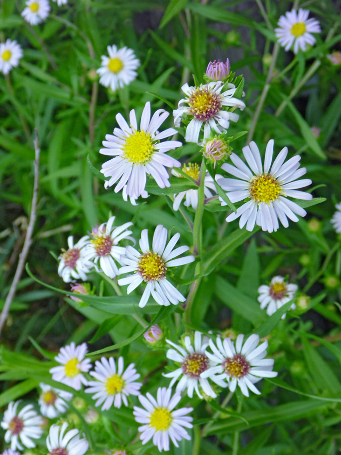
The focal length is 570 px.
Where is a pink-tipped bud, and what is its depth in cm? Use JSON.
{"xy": [216, 150], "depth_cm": 17.7}
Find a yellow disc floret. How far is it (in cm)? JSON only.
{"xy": [204, 103], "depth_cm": 18.0}
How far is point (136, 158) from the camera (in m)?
0.187
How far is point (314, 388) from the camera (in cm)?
27.4
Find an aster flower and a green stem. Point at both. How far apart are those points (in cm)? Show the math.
Aster flower: pixel (139, 152), depth ≈ 18.7 cm
Green stem: pixel (197, 244), depth ≈ 20.8 cm
Gap across the image ≈ 3.7 cm
Depth gap = 20.8 - 18.7 = 2.1 cm
Total distance = √(gap across the image² + depth gap²) = √(3.7² + 2.1²) = 4.3 cm
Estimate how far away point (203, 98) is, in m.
0.181
